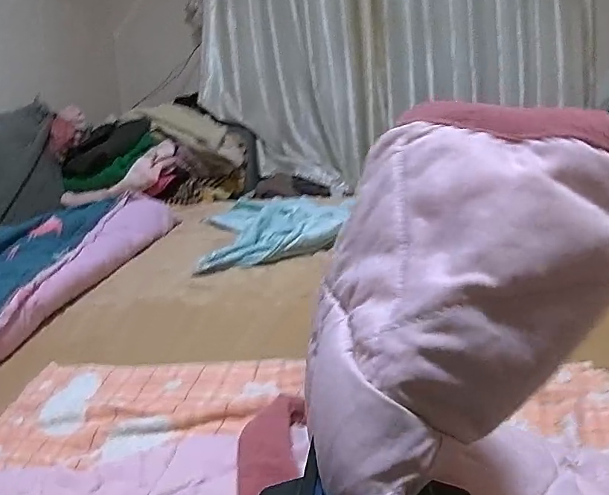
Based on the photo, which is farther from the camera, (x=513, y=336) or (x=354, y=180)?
(x=354, y=180)

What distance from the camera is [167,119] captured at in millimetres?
2192

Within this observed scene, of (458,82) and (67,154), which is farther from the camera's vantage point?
(458,82)

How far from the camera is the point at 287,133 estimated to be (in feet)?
8.657

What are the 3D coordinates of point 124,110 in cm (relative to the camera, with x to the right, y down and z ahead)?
(-120.7, -95.2, 281.0)

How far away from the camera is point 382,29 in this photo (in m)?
2.364

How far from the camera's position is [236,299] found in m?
0.862

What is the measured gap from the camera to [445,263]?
84mm

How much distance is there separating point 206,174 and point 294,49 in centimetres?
90.2

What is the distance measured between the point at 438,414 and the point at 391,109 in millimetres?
2603

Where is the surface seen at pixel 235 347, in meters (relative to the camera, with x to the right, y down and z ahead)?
(-0.107, 0.150, 0.681)

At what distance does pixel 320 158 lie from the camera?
2.649 metres

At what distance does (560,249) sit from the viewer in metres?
0.070

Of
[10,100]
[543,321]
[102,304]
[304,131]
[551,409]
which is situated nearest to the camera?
[543,321]

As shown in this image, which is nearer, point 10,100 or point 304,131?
point 10,100

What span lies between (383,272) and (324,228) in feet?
3.251

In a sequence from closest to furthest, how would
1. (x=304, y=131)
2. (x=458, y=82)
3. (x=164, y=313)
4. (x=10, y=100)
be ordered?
(x=164, y=313) → (x=10, y=100) → (x=458, y=82) → (x=304, y=131)

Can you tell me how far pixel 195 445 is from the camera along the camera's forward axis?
437 millimetres

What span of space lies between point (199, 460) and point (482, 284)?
417 millimetres

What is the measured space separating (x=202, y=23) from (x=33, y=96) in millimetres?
1101

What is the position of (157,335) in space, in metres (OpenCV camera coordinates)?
(-0.261, 0.145, 0.764)

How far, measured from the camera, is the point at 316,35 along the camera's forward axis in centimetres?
242.0

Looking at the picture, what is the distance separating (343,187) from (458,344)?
245.1 centimetres
